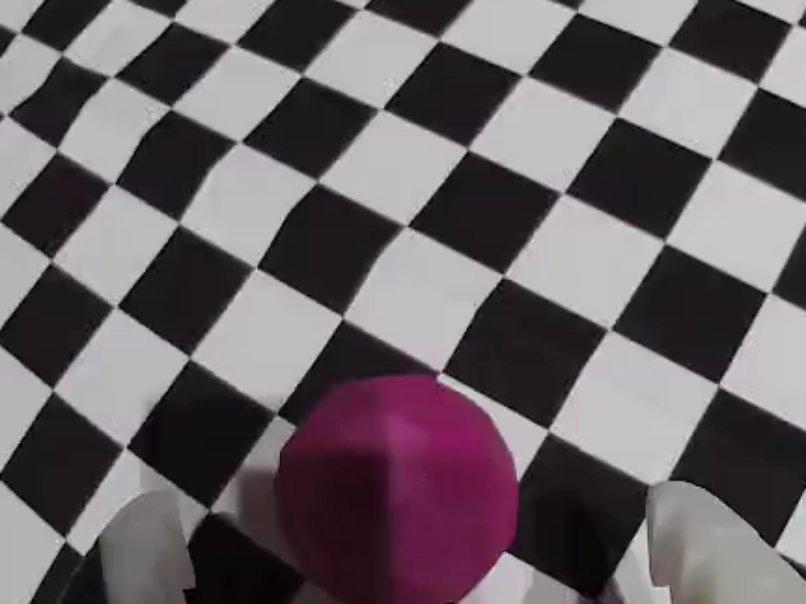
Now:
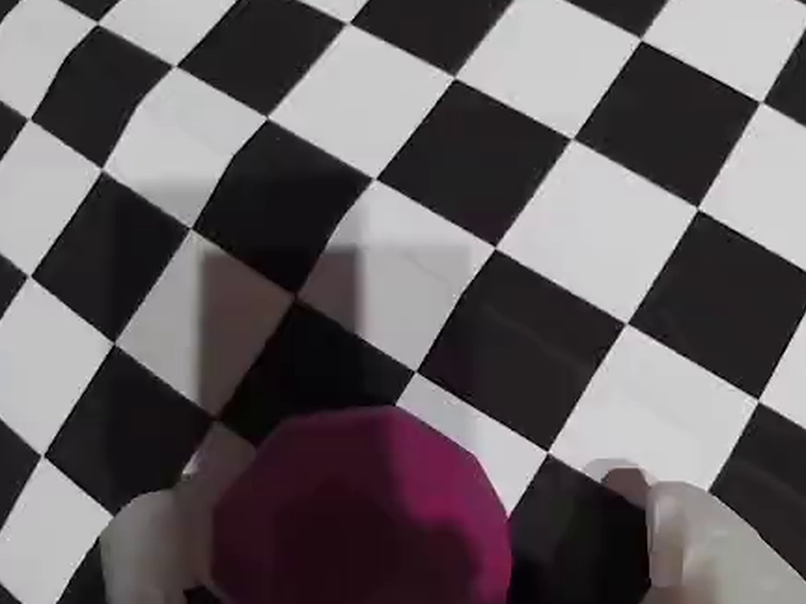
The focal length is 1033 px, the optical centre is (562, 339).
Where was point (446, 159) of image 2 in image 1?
[463, 211]
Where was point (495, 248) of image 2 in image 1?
[503, 276]
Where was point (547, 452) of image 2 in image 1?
[548, 430]
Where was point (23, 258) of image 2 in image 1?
[109, 292]
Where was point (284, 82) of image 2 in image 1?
[331, 155]
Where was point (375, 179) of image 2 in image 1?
[407, 227]
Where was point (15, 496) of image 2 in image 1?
[99, 480]
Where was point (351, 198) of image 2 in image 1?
[387, 241]
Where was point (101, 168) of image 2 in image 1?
[178, 222]
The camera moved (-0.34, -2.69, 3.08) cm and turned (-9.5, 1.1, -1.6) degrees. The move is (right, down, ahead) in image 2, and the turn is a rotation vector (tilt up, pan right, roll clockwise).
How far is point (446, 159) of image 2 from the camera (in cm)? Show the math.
Same point in image 1: (463, 211)
Lens distortion: small
Corrected for the turn = (463, 211) rotated by (9.5, -1.1, 1.6) degrees = (445, 28)
Disparity in y = 28 - 159 = -131 px
Pixels from centre = 28 - 339 = -311 px
Depth = (focal length · move down - pixels from centre · move ahead) / disparity = (1033 · (-2.69) - (-311) · 3.08) / (-131) = (-2778.77 - (-957.88)) / (-131) = -1820.89 / (-131) = 13.9 cm
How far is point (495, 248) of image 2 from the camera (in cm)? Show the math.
Same point in image 1: (503, 276)
Lens distortion: small
Corrected for the turn = (503, 276) rotated by (9.5, -1.1, 1.6) degrees = (486, 99)
Disparity in y = 99 - 248 = -149 px
Pixels from centre = 99 - 339 = -240 px
Depth = (focal length · move down - pixels from centre · move ahead) / disparity = (1033 · (-2.69) - (-240) · 3.08) / (-149) = (-2778.77 - (-739.2)) / (-149) = -2039.57 / (-149) = 13.7 cm
